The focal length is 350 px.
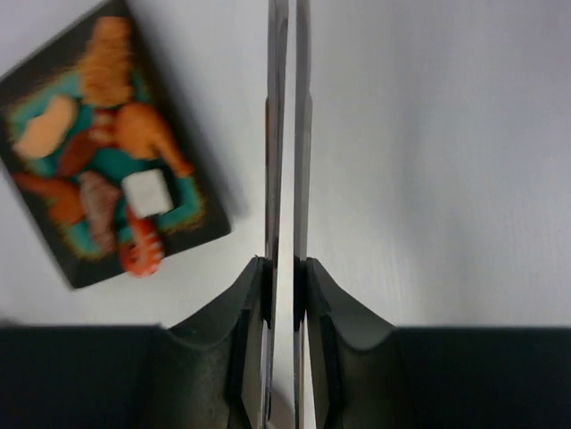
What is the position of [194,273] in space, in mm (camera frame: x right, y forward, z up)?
(-94, 344, -55)

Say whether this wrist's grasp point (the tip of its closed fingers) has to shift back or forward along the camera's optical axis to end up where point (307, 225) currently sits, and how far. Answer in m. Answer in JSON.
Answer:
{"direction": "forward", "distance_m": 0.149}

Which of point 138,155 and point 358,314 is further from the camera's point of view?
point 138,155

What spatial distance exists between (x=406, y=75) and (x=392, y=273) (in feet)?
0.507

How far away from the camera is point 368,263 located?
29.5 cm

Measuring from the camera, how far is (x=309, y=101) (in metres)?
0.266

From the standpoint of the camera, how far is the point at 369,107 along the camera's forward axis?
25.7 centimetres

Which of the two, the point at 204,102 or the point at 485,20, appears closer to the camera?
the point at 485,20

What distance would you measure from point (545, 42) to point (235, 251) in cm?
27.6

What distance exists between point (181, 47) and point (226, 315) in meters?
0.261

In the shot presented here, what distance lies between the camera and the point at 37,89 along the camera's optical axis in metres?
0.305

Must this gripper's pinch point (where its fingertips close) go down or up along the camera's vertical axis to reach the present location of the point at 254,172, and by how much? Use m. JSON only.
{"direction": "up", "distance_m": 0.058}

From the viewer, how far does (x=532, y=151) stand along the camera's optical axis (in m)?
0.240

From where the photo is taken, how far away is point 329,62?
0.255 metres

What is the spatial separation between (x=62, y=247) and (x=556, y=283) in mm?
442

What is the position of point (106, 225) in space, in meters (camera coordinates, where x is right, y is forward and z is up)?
(-0.173, 0.329, -0.007)

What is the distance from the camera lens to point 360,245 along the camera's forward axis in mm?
291

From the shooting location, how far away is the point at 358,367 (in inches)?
1.61

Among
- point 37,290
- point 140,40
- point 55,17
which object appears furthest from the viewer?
point 37,290

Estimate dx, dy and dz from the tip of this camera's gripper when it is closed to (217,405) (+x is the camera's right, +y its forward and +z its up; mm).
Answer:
(-9, -95, -10)

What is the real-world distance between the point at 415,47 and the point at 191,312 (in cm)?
30.9

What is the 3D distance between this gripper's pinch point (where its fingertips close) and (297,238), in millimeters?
154

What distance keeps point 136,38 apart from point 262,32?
0.323 ft

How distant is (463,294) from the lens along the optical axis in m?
0.282

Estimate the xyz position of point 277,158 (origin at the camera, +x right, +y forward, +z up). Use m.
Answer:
(-0.010, 0.286, 0.049)

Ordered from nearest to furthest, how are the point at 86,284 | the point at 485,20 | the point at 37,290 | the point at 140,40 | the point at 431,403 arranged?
the point at 431,403
the point at 485,20
the point at 140,40
the point at 86,284
the point at 37,290

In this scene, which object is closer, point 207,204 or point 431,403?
point 431,403
